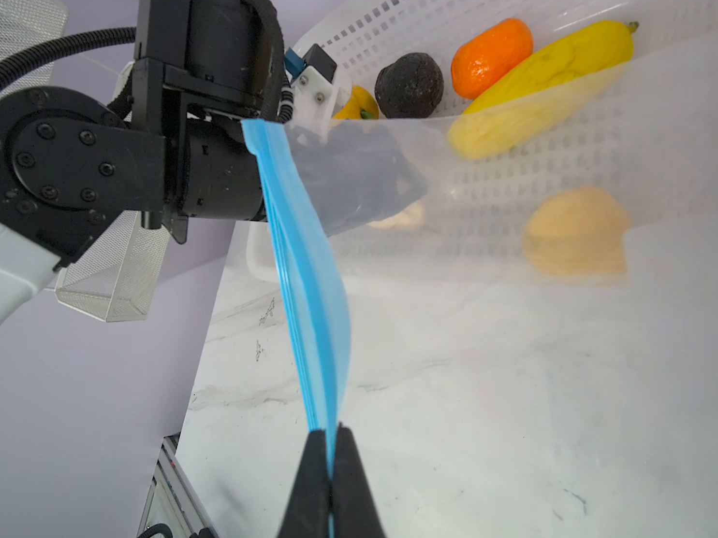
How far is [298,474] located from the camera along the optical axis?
0.08 meters

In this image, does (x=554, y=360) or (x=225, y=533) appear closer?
(x=554, y=360)

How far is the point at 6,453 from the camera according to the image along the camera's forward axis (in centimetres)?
44.0

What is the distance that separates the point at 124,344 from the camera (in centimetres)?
53.4

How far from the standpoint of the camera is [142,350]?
1.827 ft

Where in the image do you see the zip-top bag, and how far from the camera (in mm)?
[522,355], 261 mm

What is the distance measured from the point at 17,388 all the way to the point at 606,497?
0.69 metres

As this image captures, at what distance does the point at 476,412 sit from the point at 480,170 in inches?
7.58

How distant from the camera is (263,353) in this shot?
18.36 inches

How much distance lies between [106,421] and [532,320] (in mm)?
667

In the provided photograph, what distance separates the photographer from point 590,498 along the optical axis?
22.3 cm

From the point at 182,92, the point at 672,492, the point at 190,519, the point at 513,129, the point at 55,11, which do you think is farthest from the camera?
the point at 190,519

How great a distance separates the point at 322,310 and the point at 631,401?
0.757 feet

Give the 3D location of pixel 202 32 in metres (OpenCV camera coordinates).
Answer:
(-0.079, -0.112, 0.154)

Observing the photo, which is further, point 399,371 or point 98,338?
point 98,338

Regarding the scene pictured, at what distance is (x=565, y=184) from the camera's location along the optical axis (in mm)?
260

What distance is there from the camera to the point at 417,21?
0.30 metres

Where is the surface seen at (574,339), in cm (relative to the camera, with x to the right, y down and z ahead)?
(14.7, 4.5, 24.3)
